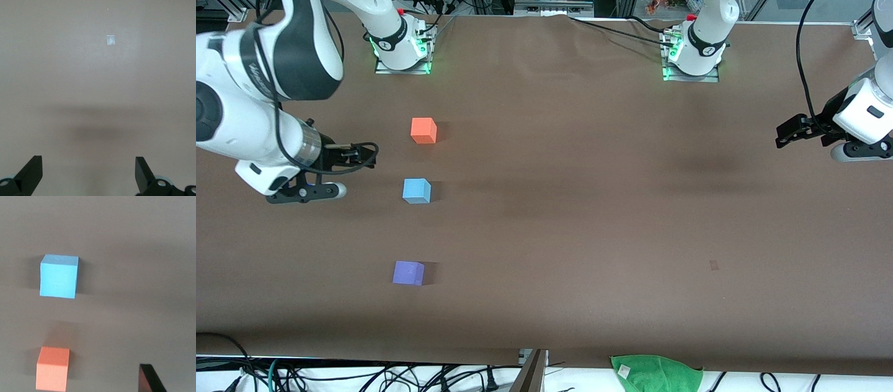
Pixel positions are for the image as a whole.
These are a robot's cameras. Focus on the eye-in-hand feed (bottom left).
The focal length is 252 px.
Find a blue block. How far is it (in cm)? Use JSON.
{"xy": [59, 275], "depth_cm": 42.1}
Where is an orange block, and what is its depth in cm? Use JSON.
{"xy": [53, 368], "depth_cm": 48.8}
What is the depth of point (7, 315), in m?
0.52
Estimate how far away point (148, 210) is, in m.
0.45
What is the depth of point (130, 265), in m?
0.48
